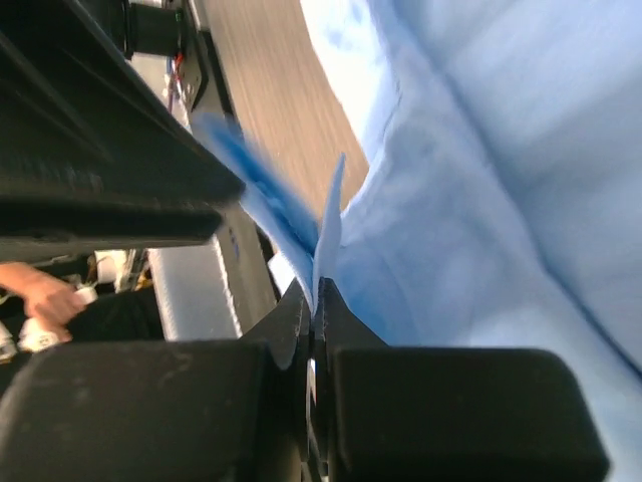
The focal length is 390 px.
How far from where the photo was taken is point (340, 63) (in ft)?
0.780

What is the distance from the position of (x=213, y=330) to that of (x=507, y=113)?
50.8 cm

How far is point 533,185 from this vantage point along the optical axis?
0.517 feet

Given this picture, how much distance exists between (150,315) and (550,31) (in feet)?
3.235

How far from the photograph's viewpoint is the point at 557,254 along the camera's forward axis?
0.153m

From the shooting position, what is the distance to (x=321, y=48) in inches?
9.90

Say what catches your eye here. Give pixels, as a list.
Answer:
- shirt (331, 212)

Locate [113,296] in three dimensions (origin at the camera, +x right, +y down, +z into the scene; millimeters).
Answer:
(-496, 133, 927)

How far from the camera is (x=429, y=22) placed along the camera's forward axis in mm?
187

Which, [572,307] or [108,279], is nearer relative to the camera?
[572,307]

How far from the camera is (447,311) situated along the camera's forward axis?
20.2cm

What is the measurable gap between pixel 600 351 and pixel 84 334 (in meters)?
0.912

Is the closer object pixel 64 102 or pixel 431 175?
pixel 64 102

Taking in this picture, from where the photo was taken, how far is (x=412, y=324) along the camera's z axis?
22.8cm

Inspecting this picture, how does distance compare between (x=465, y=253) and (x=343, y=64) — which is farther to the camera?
(x=343, y=64)

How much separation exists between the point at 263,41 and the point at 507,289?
303 millimetres

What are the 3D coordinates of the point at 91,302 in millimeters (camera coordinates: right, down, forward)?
(-520, 140, 877)

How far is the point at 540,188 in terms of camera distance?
0.155 metres
